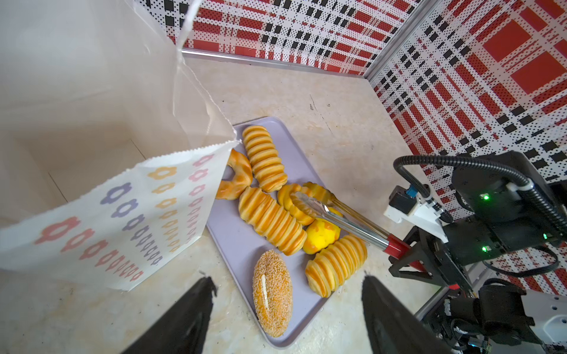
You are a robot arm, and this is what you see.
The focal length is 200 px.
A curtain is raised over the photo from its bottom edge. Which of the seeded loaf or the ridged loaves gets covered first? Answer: the seeded loaf
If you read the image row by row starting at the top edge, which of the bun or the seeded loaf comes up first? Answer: the bun
